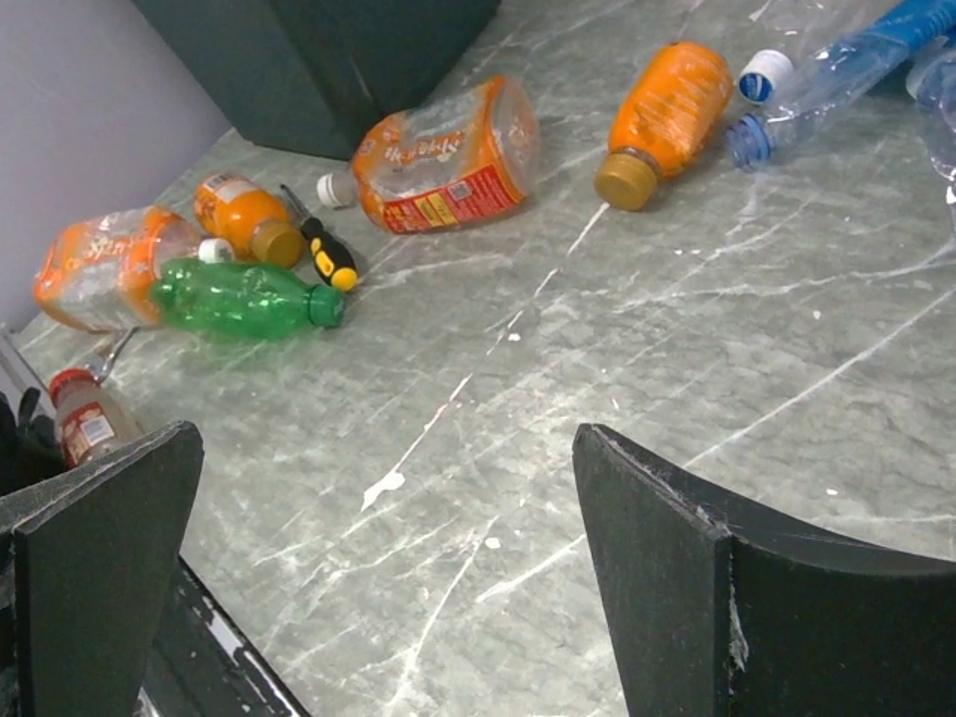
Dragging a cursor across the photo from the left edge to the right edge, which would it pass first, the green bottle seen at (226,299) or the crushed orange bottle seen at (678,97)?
The green bottle
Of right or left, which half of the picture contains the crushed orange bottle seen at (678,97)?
Right
